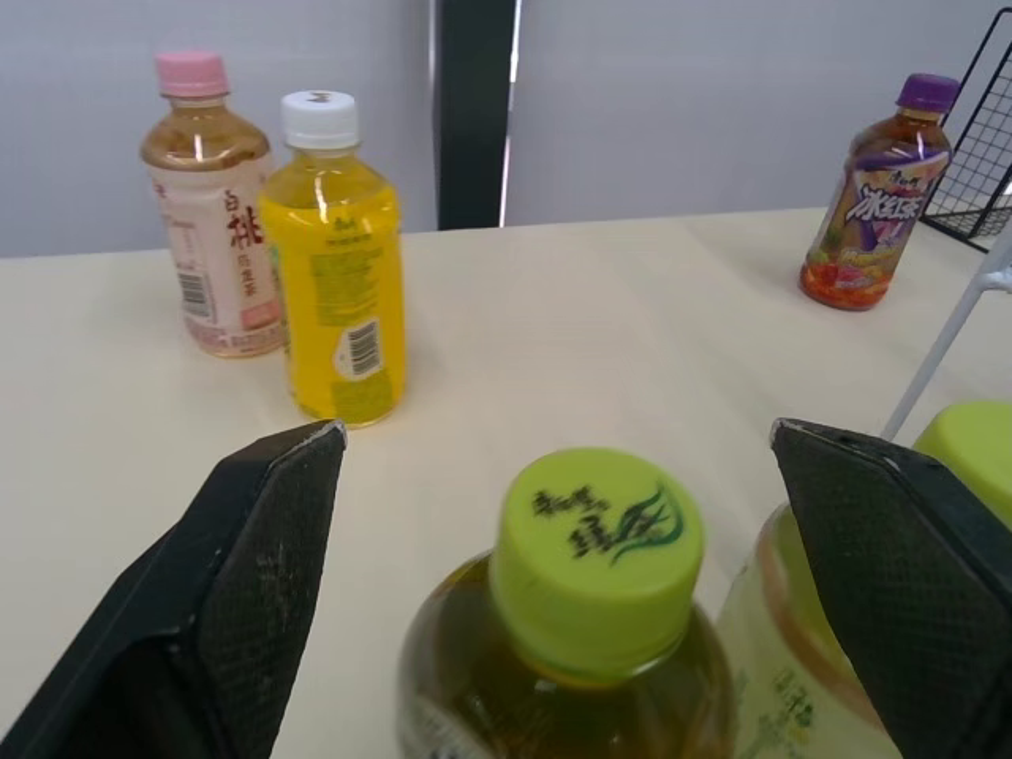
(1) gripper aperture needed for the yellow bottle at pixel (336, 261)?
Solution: 5.4 cm.
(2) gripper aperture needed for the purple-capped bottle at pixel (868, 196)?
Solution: 5.8 cm.
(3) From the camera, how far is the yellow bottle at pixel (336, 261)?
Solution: 26.0 cm.
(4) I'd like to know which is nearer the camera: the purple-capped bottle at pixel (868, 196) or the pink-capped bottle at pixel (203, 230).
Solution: The pink-capped bottle.
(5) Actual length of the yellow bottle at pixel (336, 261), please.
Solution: 15.4 cm.
